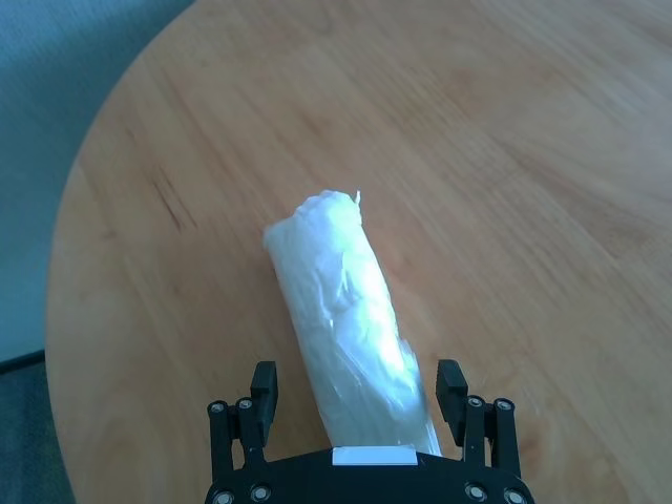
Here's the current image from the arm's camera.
Depth-wise, of the spot at pixel 318,149 and the spot at pixel 593,33, the nearer is the spot at pixel 318,149.
Depth-wise, of the spot at pixel 250,114 and the spot at pixel 104,342, the nearer is the spot at pixel 104,342.
Depth-wise, of the spot at pixel 653,111 and the spot at pixel 513,252, the nearer is the spot at pixel 513,252.
In camera coordinates, the spot at pixel 510,366 has a depth of 20 cm.
